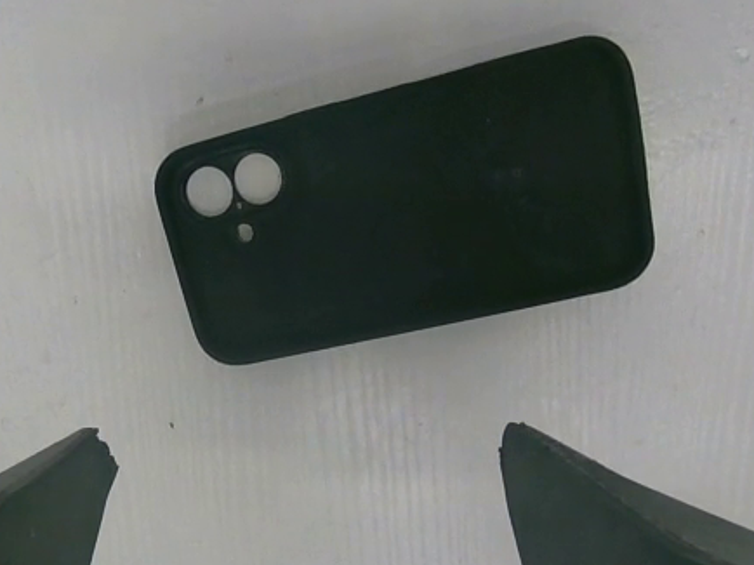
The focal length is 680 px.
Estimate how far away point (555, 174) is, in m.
0.207
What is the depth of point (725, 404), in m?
0.222
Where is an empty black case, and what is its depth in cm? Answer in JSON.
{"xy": [412, 195], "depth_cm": 21.7}
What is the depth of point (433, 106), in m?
0.209
